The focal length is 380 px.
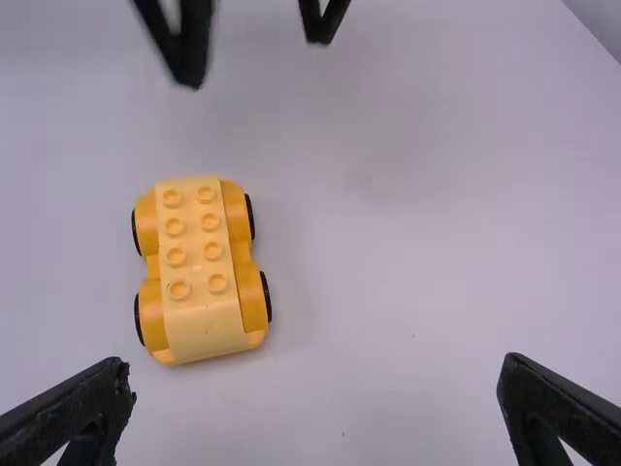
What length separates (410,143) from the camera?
0.277 metres

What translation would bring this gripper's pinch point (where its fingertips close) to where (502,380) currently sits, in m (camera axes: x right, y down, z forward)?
(0.047, 0.001, -0.001)

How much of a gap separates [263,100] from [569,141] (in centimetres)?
24.3

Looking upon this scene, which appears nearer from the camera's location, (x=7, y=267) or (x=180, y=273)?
(x=180, y=273)

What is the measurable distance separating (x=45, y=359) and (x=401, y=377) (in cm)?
17.5

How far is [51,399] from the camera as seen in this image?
0.070m

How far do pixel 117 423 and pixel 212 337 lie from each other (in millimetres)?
73

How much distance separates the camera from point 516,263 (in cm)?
23.9

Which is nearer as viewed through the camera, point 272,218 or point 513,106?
point 272,218

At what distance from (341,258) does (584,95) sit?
0.284 metres

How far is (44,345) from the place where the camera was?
18.2 centimetres

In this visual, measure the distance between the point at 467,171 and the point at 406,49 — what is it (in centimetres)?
13.4

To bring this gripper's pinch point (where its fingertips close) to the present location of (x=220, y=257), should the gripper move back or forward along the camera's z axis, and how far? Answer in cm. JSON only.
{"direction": "forward", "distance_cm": 7.5}

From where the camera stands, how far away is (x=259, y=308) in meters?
0.173

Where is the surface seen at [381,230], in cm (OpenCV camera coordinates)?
(4.4, -0.4, 23.8)

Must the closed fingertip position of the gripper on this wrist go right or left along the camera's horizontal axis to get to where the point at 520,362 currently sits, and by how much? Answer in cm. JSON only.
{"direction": "right", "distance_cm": 4.7}

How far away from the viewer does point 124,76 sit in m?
0.272

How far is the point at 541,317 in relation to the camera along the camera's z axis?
0.223m

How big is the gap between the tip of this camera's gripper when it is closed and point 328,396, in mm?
102

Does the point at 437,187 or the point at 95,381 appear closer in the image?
the point at 95,381

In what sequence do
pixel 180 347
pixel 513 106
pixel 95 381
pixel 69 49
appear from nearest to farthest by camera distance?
1. pixel 95 381
2. pixel 180 347
3. pixel 69 49
4. pixel 513 106

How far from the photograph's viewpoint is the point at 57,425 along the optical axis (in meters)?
0.070

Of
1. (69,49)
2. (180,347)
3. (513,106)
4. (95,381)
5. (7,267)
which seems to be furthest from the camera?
(513,106)

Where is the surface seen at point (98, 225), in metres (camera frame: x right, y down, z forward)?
(-0.121, -0.007, 0.215)

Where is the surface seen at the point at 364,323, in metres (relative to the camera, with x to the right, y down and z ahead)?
(0.029, 0.047, 0.207)

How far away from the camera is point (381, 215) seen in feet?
0.798

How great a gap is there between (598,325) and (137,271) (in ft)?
0.881
